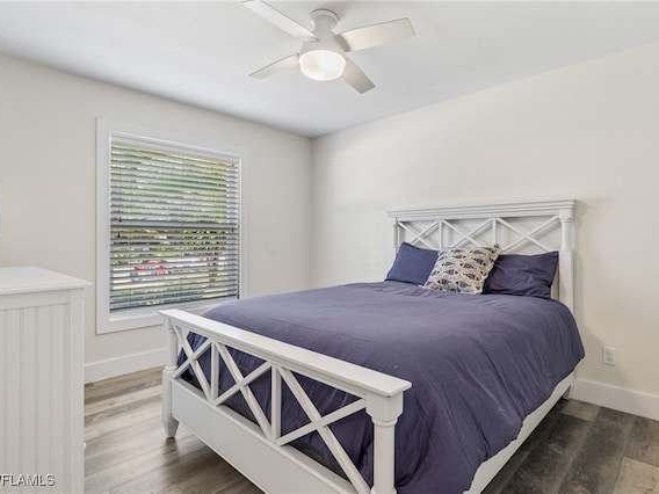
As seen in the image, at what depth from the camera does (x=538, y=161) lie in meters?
2.74

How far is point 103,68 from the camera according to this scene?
278 centimetres

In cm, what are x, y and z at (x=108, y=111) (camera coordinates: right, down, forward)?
(-177, -109, 305)

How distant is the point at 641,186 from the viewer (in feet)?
7.52

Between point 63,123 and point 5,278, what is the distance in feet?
5.86

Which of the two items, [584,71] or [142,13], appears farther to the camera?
[584,71]

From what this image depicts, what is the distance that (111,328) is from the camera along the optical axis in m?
3.09

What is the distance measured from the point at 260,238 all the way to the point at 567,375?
10.0 ft

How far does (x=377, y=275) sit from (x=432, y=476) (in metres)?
2.80

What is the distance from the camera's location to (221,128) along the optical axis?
12.2ft

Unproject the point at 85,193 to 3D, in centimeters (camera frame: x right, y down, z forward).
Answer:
(-190, -42, 298)

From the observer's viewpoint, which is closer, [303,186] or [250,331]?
[250,331]

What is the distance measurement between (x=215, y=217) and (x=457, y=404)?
3140 mm

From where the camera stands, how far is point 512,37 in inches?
87.7

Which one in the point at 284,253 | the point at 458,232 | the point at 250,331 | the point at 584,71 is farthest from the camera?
the point at 284,253

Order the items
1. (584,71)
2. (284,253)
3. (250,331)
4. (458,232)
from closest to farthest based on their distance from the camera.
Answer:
(250,331)
(584,71)
(458,232)
(284,253)

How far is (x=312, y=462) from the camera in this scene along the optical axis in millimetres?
1313

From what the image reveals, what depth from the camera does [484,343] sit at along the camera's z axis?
1474mm

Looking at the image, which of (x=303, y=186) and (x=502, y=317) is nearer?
(x=502, y=317)

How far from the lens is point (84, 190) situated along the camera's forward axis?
297 cm

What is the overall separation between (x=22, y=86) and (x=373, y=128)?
9.47ft

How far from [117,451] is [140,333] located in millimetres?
1428

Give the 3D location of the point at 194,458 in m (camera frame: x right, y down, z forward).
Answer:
(-0.68, 1.08, 1.91)
